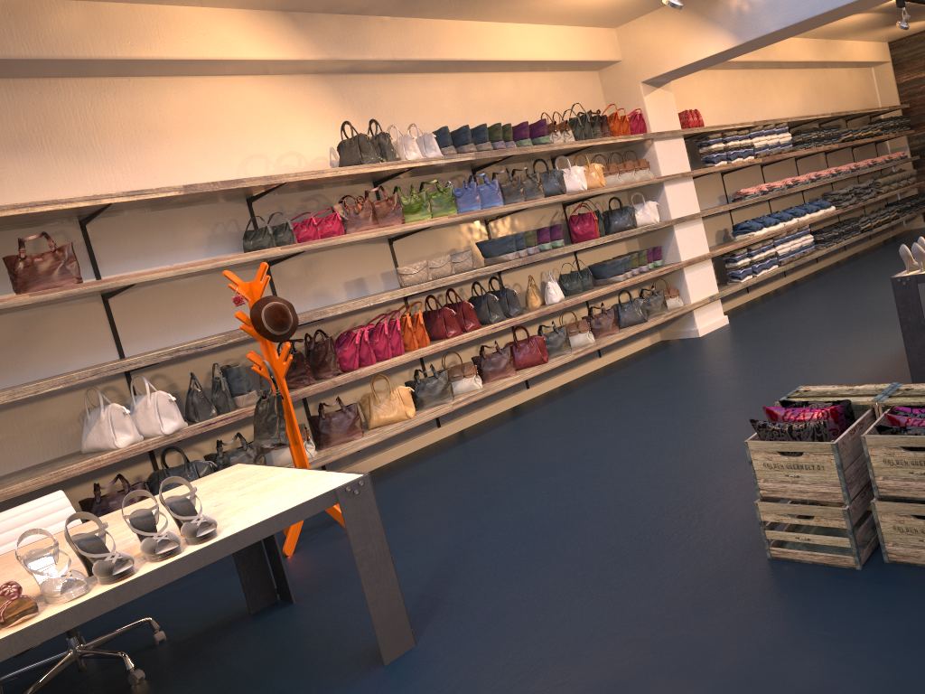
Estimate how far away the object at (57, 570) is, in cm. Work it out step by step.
Endpoints: (26, 531), (73, 599)
Physical size ≈ 26.4 cm
Size in pixels = sqrt((73 - 26)^2 + (599 - 531)^2) = 83 px
Focal length ≈ 780 px
Depth = focal length * physical size / size in pixels = 780 * 26.4 / 83 = 248.1 cm
